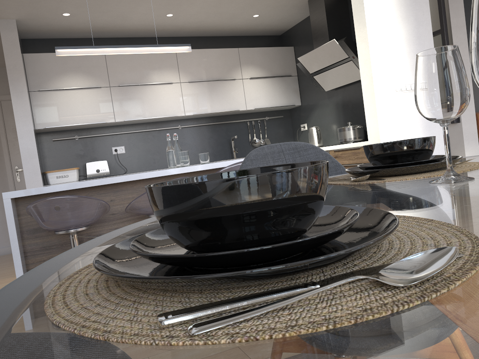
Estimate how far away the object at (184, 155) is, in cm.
313.4
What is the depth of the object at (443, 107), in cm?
69.6
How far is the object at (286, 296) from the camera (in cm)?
37.2
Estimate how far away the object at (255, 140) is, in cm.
570.4
